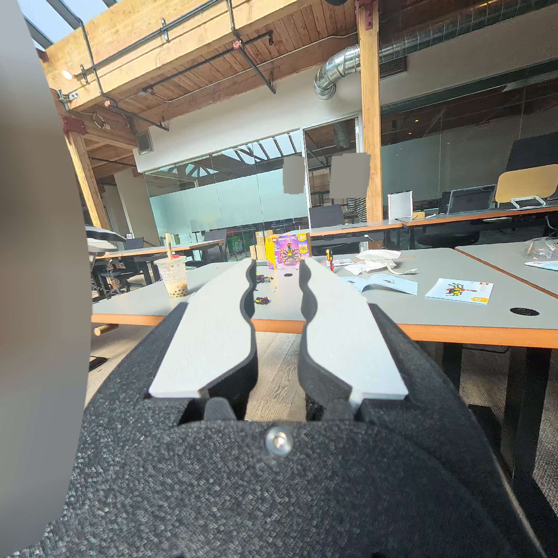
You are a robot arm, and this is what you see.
Measured from the camera, is pixel x=426, y=12 farther than pixel x=547, y=493? Yes or no?
=> Yes
What's the camera depth reading for pixel x=340, y=48? Measure in metres. Leave out the unit.
=> 3.53
depth from camera for pixel x=113, y=306
Measure in metres. Leave out the unit.
=> 0.76
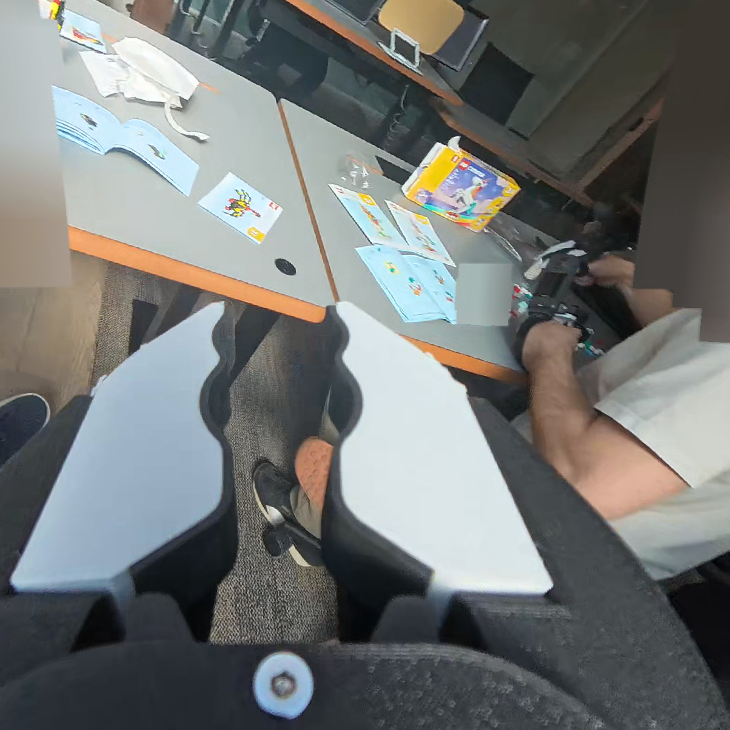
Measured from the camera, is pixel x=425, y=108 farther than pixel x=371, y=444? Yes or no?
=> Yes
What's the camera depth reading for pixel x=367, y=23? Measure in metres. Leave out the unit.
=> 2.41
depth from camera for pixel x=187, y=430
Measure in metres. Leave out the unit.
=> 0.08
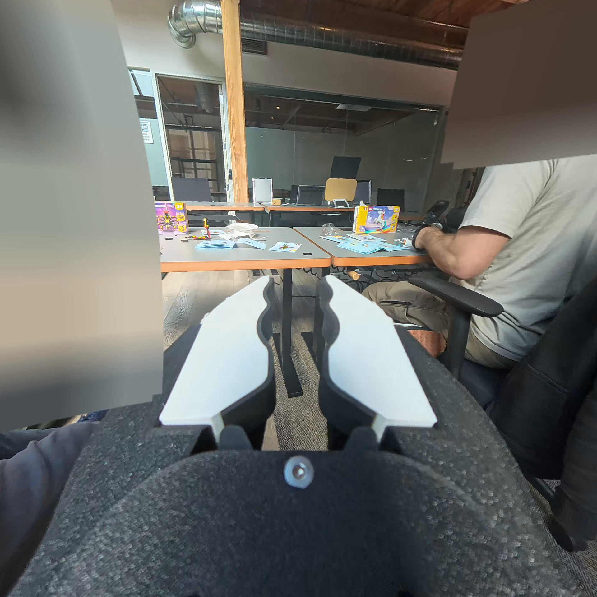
Measured from the camera, is pixel x=365, y=155 farther than pixel x=217, y=397? Yes or no?
=> Yes
What's the camera depth reading for pixel x=462, y=414? Measure in metres. Leave out the unit.
=> 0.06
depth from camera for pixel x=365, y=134
Measure in metres. Leave out the unit.
=> 4.56
